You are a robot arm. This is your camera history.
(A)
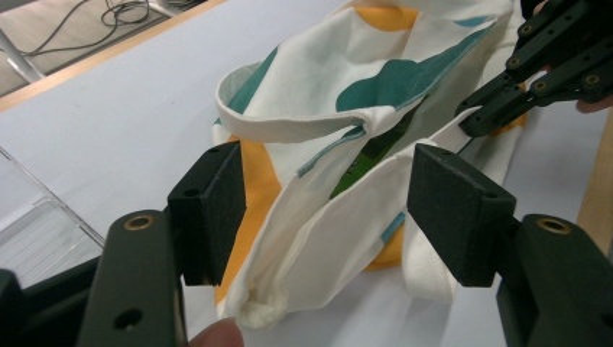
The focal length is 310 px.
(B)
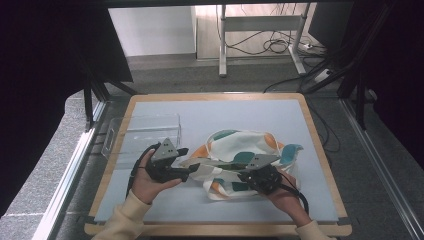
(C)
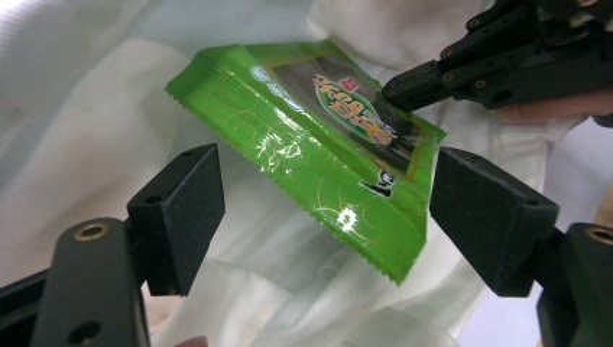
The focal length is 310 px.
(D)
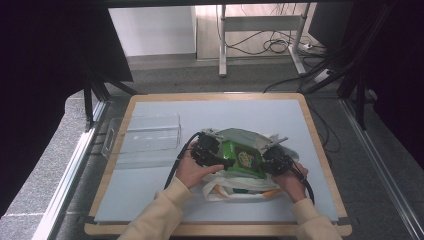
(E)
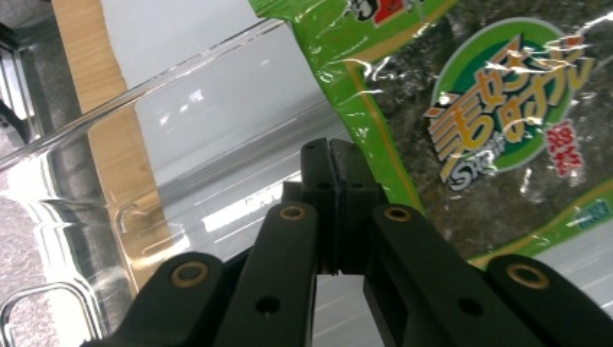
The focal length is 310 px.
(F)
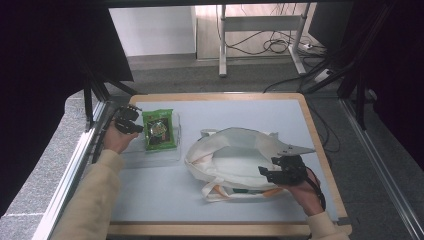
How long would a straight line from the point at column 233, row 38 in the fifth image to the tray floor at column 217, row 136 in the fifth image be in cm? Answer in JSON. {"estimate_cm": 5.9}
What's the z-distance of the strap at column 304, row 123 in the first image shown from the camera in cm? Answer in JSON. {"estimate_cm": 17.0}
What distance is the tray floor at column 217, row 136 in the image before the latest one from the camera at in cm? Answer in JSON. {"estimate_cm": 16.9}
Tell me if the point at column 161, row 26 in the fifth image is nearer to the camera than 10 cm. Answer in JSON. {"estimate": false}
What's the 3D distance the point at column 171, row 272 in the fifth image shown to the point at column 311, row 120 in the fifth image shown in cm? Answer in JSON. {"estimate_cm": 11.9}
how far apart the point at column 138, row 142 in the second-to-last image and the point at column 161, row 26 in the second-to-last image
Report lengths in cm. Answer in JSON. {"estimate_cm": 7.2}
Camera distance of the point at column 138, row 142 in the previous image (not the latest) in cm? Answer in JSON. {"estimate_cm": 17.5}
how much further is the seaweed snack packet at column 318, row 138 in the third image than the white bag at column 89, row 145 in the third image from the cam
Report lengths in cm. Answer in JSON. {"estimate_cm": 2.6}
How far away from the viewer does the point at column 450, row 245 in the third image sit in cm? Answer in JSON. {"estimate_cm": 16.8}
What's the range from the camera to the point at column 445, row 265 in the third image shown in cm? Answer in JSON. {"estimate_cm": 16.3}
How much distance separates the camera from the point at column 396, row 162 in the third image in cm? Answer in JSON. {"estimate_cm": 16.1}
